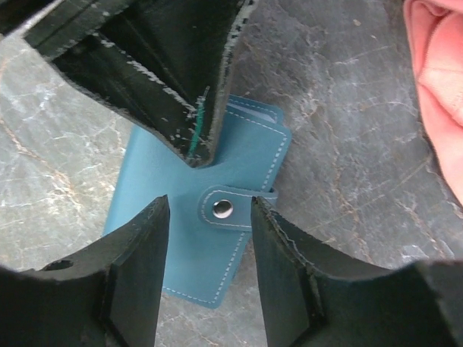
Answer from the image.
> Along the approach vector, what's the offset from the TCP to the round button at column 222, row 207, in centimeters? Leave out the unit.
0.6
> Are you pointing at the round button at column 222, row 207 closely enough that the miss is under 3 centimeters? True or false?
True
